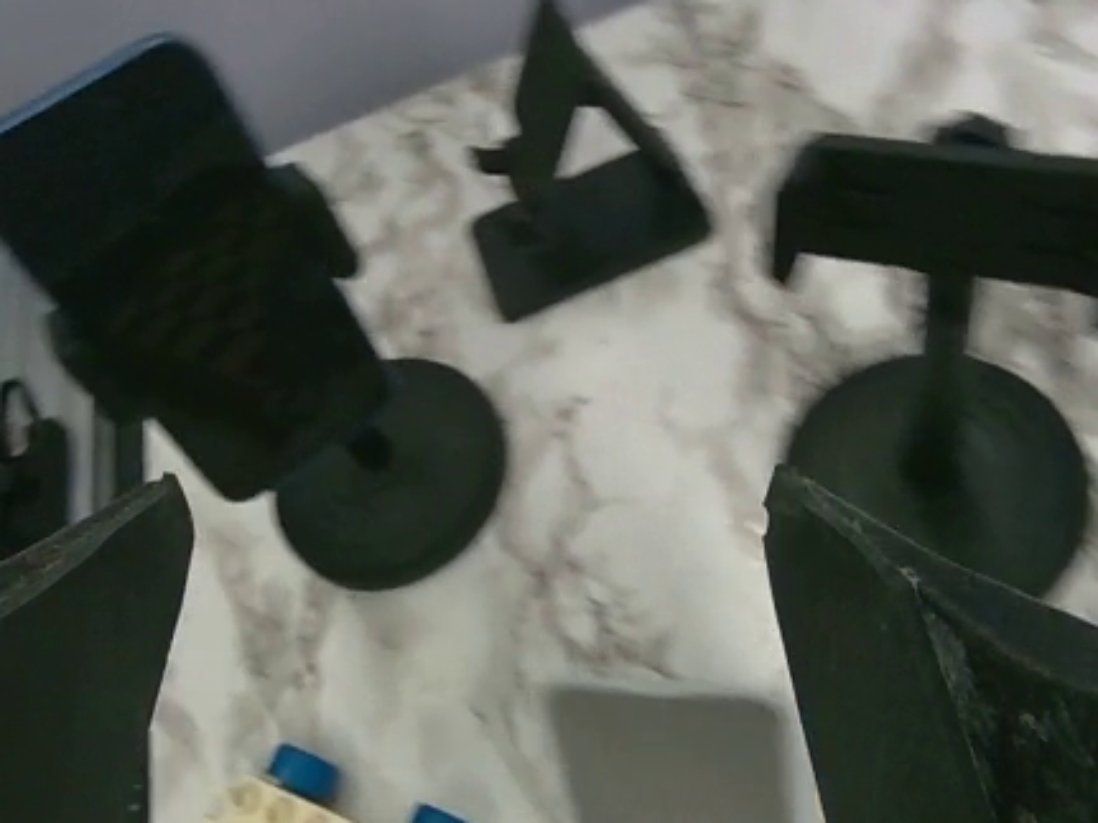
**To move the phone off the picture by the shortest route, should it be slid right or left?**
Left

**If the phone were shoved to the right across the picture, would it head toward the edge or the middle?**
The middle

